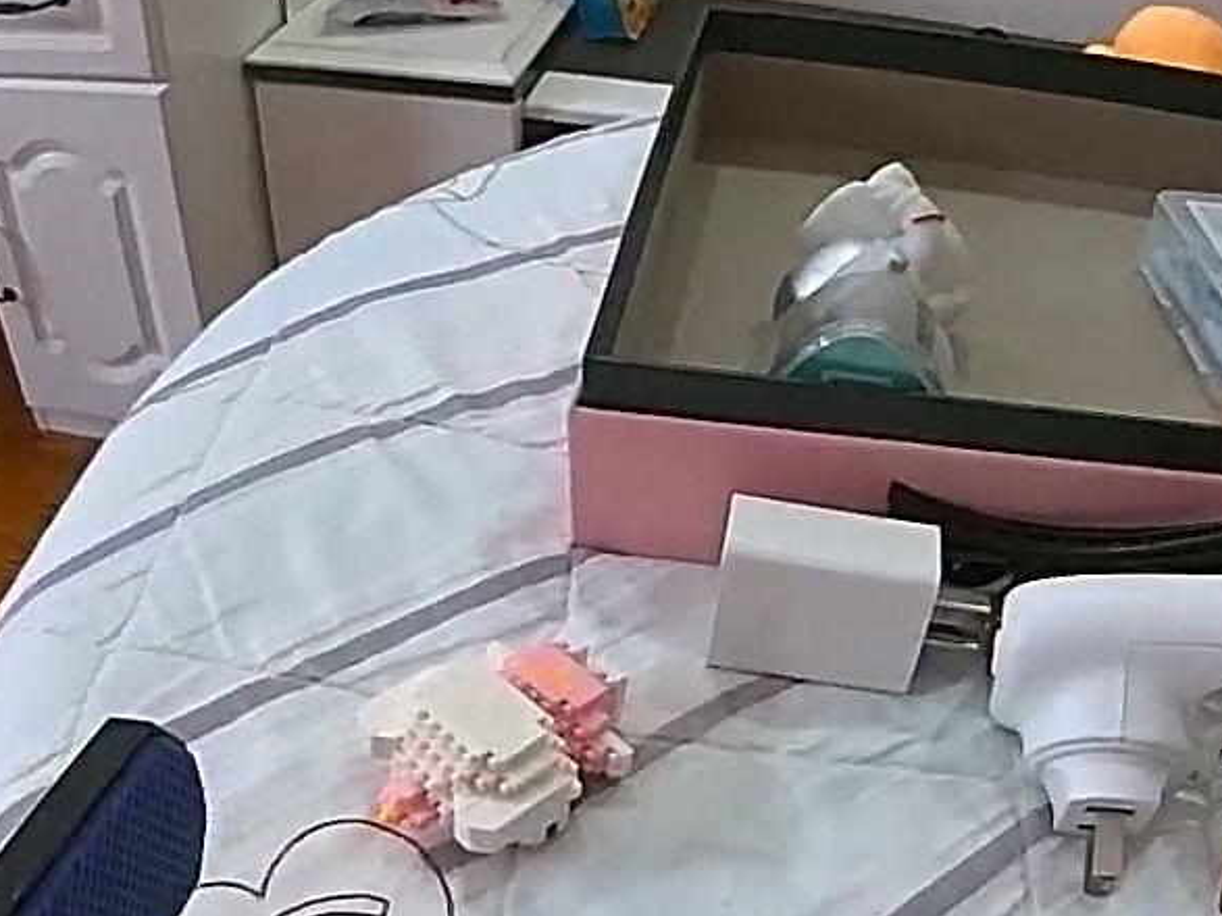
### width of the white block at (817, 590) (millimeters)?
roughly 48 mm

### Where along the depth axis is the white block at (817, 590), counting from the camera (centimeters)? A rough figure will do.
roughly 28 cm

